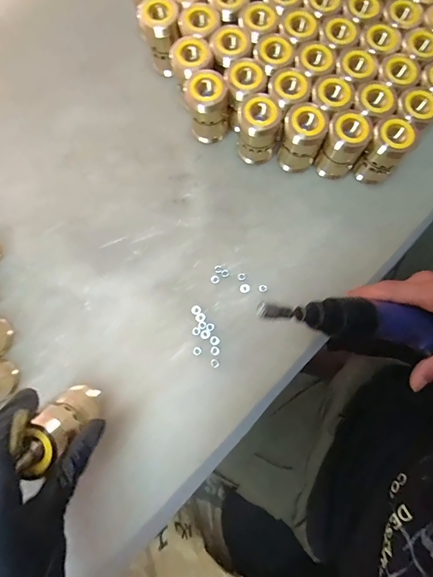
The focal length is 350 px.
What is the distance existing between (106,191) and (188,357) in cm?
19.9

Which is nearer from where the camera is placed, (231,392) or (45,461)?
(45,461)

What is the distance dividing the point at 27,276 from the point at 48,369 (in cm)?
10.0

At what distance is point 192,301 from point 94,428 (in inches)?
5.44

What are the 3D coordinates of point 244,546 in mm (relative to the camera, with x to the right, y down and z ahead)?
(48, 412, 614)

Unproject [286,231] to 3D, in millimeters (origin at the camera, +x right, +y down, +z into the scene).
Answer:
(75, -62, 361)

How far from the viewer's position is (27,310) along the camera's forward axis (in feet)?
1.245

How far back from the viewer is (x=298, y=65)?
12.45 inches

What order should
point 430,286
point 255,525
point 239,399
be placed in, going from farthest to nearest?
1. point 255,525
2. point 239,399
3. point 430,286

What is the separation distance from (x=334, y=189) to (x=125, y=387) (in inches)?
11.83

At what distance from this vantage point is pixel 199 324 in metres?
0.354

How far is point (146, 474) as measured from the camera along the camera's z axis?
0.344 m

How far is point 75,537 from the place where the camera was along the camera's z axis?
340 millimetres

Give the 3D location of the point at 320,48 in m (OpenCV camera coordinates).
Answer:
(0.103, -0.240, 0.314)

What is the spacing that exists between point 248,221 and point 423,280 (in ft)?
0.584

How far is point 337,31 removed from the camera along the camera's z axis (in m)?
0.322

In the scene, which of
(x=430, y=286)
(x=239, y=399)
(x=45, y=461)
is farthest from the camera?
(x=239, y=399)

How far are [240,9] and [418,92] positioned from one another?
0.200m

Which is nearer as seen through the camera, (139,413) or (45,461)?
(45,461)

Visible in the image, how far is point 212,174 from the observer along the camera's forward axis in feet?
1.238

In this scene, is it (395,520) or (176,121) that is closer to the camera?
(395,520)

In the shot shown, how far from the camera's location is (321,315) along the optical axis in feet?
0.883

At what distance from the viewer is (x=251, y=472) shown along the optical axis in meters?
0.481
